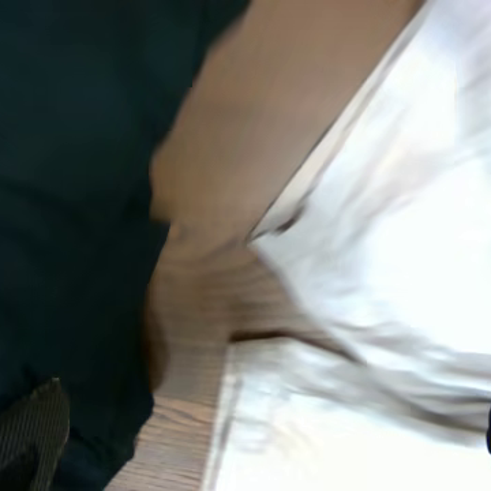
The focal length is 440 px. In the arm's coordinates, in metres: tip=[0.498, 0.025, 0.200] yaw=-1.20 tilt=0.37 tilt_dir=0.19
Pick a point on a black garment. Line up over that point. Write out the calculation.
Black garment: pixel (14, 94)
Spot straight below the gripper: (258, 269)
Gap right in the picture ≈ -0.142 m
Gap up in the picture ≈ 0.104 m
Picture right, in the arm's axes = (cos(yaw), sin(yaw)) = (cos(-1.20), sin(-1.20)) = (0.362, -0.932)
Picture up, in the arm's axes = (-sin(yaw), cos(yaw)) = (0.932, 0.362)
Move = gap right × picture right + gap up × picture up = -0.142 × (0.362, -0.932) + 0.104 × (0.932, 0.362) = (0.046, 0.170) m
Target = tip + move = (0.498, 0.025) + (0.046, 0.170) = (0.544, 0.195) m
Length of the move = √(0.046² + 0.170²) = 0.176 m
Lined up before moving (within 0.02 m)? 0.176 ≥ 0.02, so no
